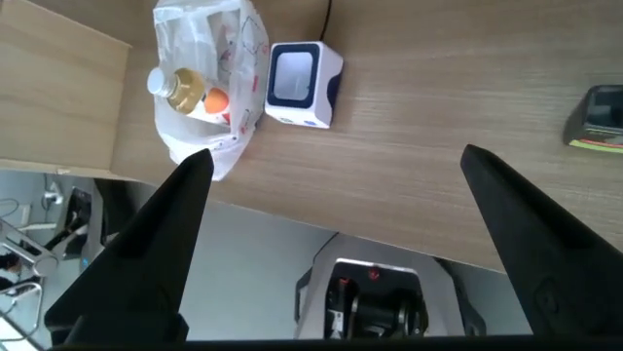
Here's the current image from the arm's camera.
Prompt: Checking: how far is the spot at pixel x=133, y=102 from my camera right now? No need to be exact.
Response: That's 31 inches.

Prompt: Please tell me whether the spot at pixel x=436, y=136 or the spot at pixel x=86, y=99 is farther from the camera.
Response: That's the spot at pixel x=86, y=99.

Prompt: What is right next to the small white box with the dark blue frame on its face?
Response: A white plastic bag with bottles in it

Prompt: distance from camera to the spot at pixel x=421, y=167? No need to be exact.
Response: Somewhere near 16 inches.

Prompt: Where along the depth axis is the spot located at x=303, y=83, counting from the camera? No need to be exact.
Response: That's 18 inches.

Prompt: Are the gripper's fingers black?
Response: Yes, they are black

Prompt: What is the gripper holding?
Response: Nothing

